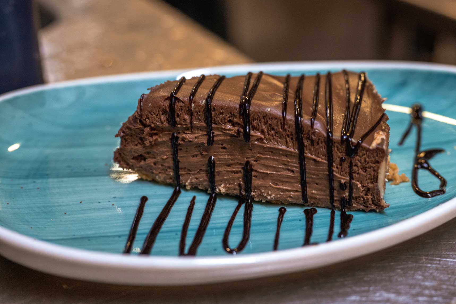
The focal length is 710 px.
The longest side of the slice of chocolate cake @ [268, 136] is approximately 12.0 cm.
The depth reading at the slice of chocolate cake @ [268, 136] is 31.5 cm.
